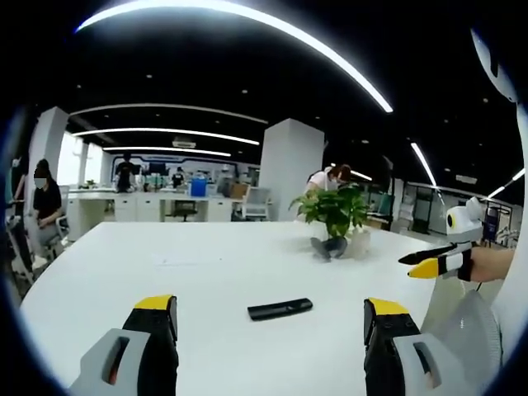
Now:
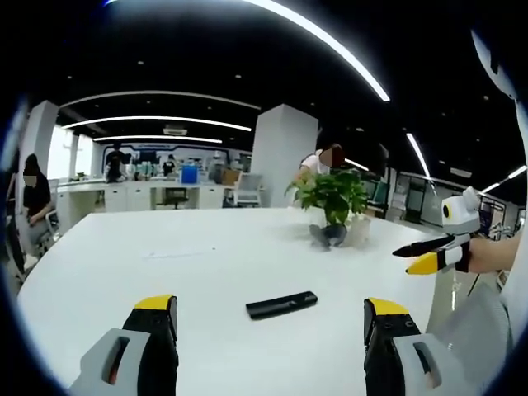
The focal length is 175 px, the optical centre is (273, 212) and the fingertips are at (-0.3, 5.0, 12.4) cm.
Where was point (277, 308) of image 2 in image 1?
[276, 312]
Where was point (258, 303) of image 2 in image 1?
[259, 306]
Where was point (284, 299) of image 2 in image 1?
[282, 304]
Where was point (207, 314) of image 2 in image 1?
[211, 316]
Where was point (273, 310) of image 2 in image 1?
[272, 313]
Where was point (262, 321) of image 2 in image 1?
[263, 323]
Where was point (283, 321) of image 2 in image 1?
[282, 324]
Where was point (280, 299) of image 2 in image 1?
[279, 304]
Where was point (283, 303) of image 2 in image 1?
[281, 307]
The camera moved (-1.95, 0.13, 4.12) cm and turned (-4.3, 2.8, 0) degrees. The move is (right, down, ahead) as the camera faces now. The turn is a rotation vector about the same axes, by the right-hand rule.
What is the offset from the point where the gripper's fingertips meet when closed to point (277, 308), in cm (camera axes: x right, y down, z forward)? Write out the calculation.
Match in image 1: (276, 312)
Lens distortion: too large to triangulate
Estimated depth ~ 29.6 cm
Right of the camera ~ 0.9 cm
Down from the camera ~ 18.4 cm
Offset = (right, down, depth) - fingertips = (0.9, 18.4, 29.6) - (-0.3, 5.0, 12.4) = (1.2, 13.4, 17.2) cm
Is that point where the fingertips would close? no
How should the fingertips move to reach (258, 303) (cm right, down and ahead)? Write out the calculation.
Match in image 1: (259, 306)
Lens distortion: too large to triangulate
Estimated depth ~ 30.6 cm
Right of the camera ~ -2.8 cm
Down from the camera ~ 17.6 cm
Offset = (right, down, depth) - fingertips = (-2.8, 17.6, 30.6) - (-0.3, 5.0, 12.4) = (-2.5, 12.6, 18.2) cm
Is that point where the fingertips would close? no
